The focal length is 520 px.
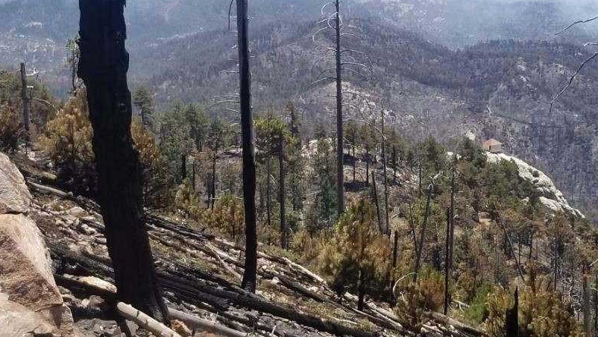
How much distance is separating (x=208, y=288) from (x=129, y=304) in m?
2.53

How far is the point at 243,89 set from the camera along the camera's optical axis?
1082 centimetres

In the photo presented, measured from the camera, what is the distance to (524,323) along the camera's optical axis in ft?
40.5

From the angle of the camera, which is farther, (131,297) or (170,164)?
(170,164)

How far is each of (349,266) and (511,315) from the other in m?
4.25

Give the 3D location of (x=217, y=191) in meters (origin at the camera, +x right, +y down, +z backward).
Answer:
(-10.02, 2.84, -63.45)

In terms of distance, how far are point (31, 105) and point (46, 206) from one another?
50007mm

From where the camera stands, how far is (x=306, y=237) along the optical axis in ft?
84.8

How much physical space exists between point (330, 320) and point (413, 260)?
2089 cm

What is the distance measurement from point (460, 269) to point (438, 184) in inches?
752

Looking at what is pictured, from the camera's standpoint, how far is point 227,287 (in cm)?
937

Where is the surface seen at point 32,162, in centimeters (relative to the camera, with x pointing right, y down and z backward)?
(-888, -21, -1708)

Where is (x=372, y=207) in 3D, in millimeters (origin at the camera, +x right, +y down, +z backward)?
(1925, 1016, -13527)

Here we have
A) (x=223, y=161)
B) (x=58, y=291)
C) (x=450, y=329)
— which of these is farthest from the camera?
(x=223, y=161)

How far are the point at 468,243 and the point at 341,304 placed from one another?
46.4m

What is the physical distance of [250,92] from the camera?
10.8 m

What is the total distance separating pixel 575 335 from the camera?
1200cm

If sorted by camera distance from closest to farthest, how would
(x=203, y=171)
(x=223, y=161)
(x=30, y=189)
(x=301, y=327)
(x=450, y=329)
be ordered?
(x=301, y=327) → (x=30, y=189) → (x=450, y=329) → (x=203, y=171) → (x=223, y=161)

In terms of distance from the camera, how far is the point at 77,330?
16.9 ft

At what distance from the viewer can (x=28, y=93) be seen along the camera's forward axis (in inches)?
2095

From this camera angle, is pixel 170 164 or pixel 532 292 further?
pixel 170 164

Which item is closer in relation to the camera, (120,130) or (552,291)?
(120,130)

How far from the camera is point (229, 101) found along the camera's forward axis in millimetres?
11144
